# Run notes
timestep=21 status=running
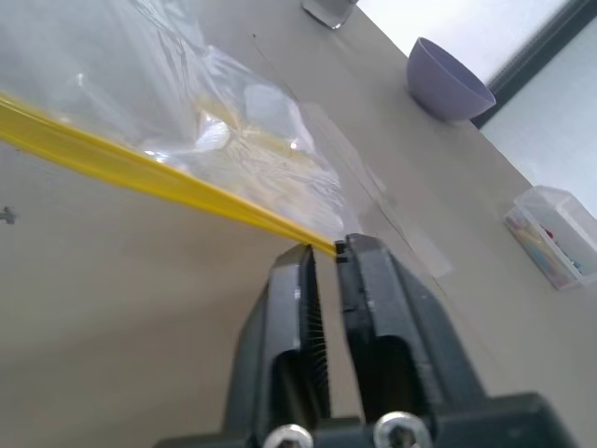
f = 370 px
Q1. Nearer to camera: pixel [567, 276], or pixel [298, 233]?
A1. pixel [298, 233]

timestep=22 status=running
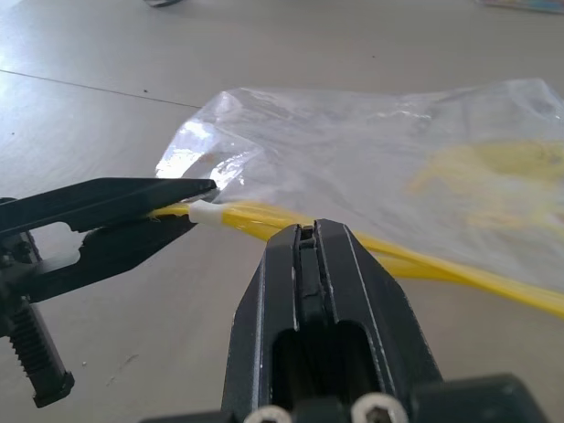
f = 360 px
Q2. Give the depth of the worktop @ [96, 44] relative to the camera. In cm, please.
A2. 39.7 cm

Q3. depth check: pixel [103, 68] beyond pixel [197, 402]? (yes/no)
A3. yes

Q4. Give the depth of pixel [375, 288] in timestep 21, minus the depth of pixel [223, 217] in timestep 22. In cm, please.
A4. -5.6 cm

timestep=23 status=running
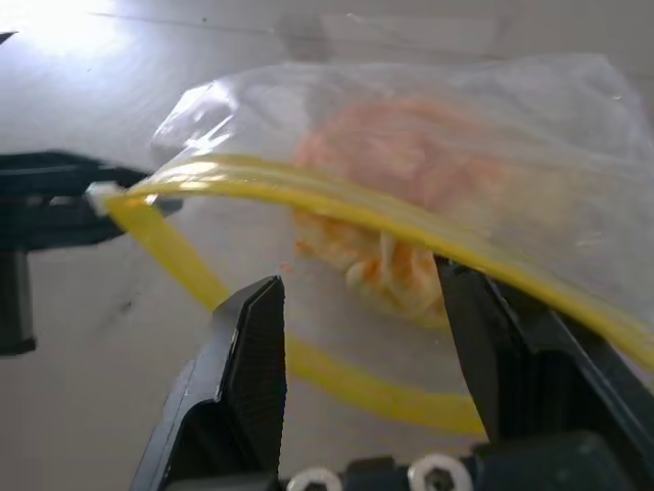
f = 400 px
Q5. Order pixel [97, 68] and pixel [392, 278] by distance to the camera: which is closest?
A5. pixel [392, 278]

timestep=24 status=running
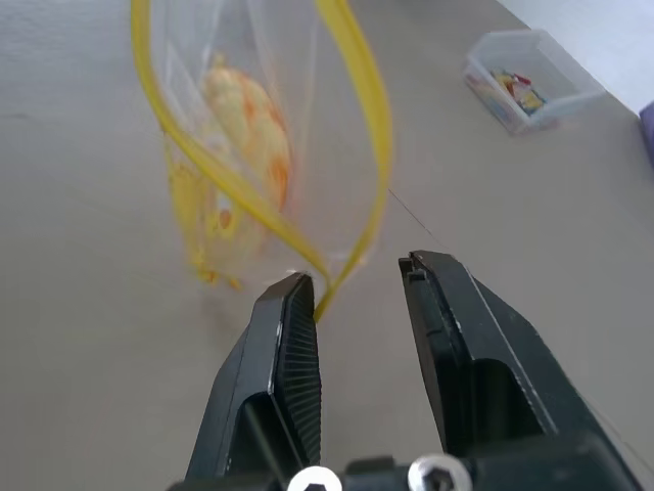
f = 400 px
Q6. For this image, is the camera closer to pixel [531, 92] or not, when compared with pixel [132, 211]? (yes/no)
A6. no

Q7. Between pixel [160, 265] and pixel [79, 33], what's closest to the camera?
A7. pixel [160, 265]

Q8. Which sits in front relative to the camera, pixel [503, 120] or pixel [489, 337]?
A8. pixel [489, 337]

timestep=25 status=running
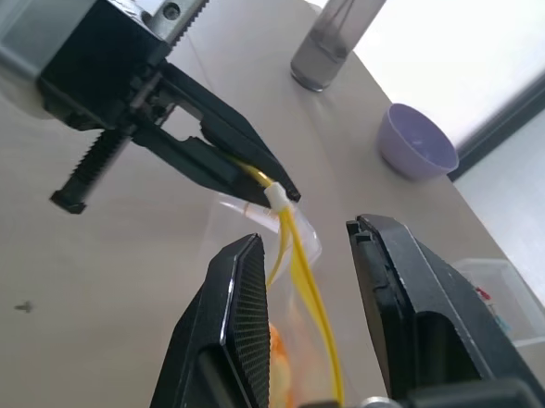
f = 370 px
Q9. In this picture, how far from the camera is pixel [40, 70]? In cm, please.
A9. 10.3 cm

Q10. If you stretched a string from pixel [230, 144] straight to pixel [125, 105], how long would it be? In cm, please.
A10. 4.2 cm

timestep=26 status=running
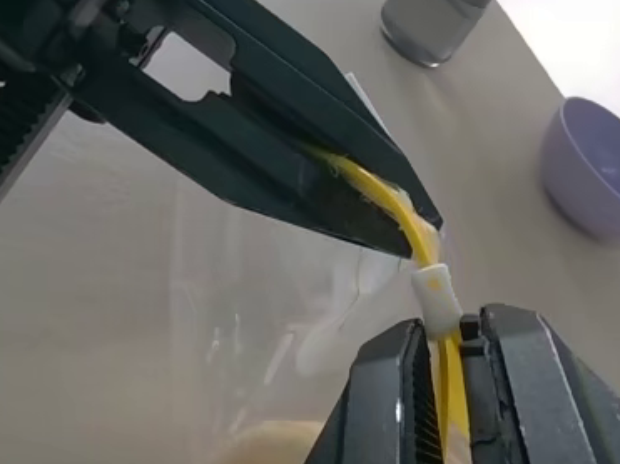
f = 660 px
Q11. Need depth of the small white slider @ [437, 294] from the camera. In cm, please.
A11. 9.6 cm

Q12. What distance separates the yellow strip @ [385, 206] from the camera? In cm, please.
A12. 12.3 cm

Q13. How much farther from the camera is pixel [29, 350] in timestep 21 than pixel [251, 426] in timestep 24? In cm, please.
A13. 3.4 cm

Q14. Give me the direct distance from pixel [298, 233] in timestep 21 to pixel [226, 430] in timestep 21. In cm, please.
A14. 4.9 cm

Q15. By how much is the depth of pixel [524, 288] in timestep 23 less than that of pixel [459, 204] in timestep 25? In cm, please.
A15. 54.3 cm

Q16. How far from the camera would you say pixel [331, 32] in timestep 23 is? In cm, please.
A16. 27.0 cm

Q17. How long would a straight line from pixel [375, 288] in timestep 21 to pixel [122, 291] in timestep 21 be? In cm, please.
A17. 9.0 cm

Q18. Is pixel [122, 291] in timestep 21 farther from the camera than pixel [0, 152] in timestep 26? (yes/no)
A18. no

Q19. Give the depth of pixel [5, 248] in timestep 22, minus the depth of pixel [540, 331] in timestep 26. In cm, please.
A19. 4.7 cm

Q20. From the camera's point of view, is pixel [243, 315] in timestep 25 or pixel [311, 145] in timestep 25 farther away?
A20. pixel [311, 145] in timestep 25

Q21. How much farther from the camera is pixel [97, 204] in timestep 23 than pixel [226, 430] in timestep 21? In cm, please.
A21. 7.5 cm

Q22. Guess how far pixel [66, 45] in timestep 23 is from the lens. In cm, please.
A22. 42.8 cm

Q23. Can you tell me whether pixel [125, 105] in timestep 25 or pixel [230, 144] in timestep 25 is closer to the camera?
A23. pixel [125, 105] in timestep 25

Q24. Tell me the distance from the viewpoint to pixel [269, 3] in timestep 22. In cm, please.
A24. 39.1 cm

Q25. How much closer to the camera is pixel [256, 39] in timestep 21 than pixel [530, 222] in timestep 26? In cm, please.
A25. 16.5 cm

